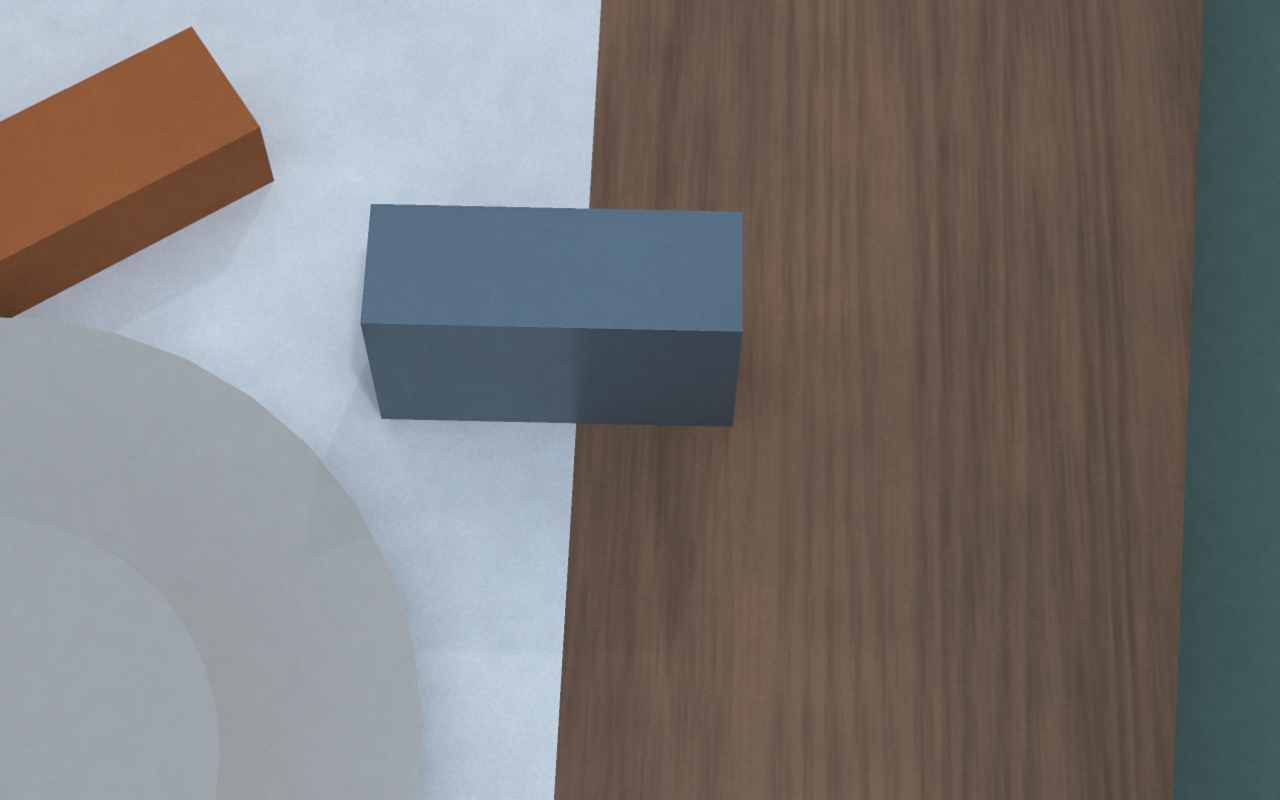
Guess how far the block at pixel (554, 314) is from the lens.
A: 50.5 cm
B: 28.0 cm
A
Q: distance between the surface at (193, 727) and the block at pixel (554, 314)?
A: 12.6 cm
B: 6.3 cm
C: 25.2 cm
A
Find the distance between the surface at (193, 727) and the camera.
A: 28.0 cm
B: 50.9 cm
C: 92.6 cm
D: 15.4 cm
B
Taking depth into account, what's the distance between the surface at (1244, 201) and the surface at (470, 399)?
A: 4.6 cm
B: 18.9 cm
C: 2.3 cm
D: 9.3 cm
B
